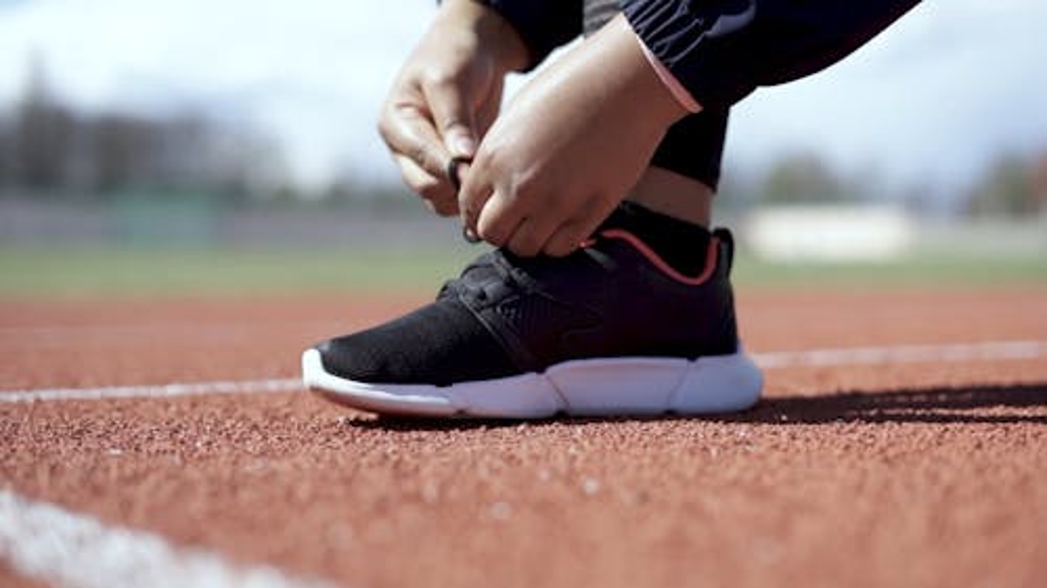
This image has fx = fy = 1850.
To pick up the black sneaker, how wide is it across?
~94 millimeters

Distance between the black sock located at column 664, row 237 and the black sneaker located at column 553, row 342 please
~99 millimeters

